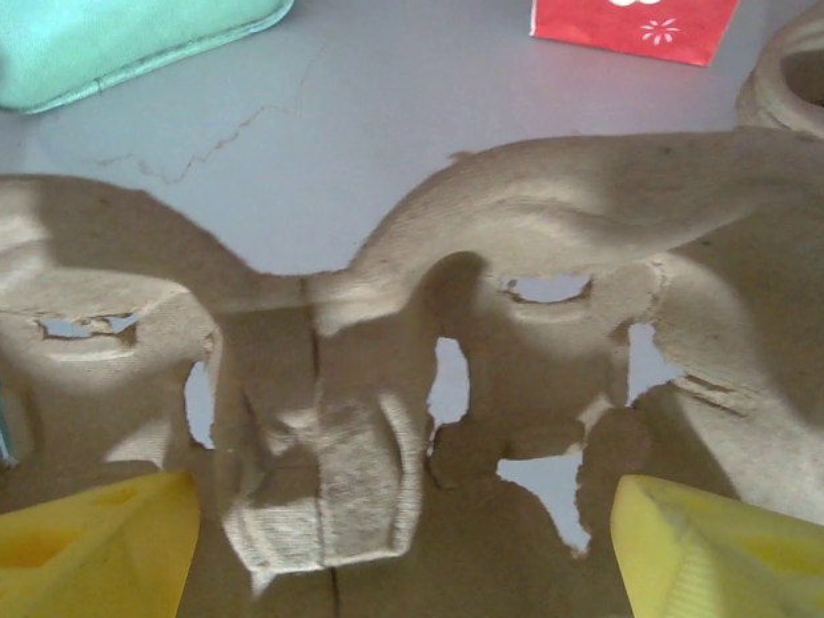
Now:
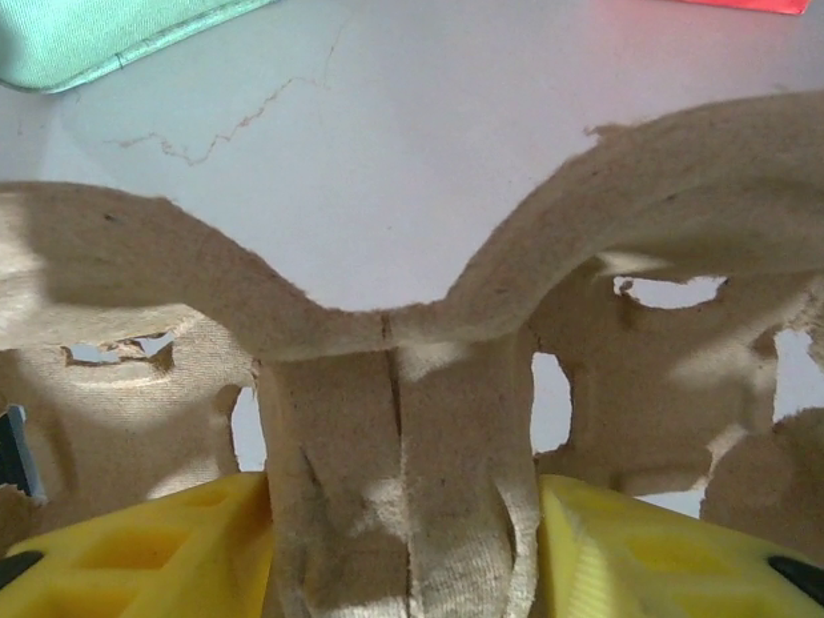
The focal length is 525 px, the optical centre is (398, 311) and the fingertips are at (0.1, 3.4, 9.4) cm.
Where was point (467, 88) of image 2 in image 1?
[426, 118]
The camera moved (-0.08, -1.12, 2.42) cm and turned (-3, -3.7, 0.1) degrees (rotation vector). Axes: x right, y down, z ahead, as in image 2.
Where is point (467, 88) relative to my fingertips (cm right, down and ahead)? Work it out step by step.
Same point in image 1: (426, 118)
Lens distortion: small
Without the rotation = (426, 118) rotated by (3, 3.7, -0.1) degrees = (461, 85)
Parallax in x = 461 - 467 = -6 px, too small to triangulate
Estimated depth: about 30.1 cm
Right of the camera = (x - centre x) * depth / focal length = (467 - 398) * 30.1 / 525 = 4.0 cm
Down from the camera = (y - centre y) * depth / focal length = (88 - 311) * 30.1 / 525 = -12.8 cm
From the fingertips = (right, down, depth) - fingertips = (4.0, -12.8, 30.1) - (0.1, 3.4, 9.4) = (3.9, -16.2, 20.7) cm
Between the fingers? no
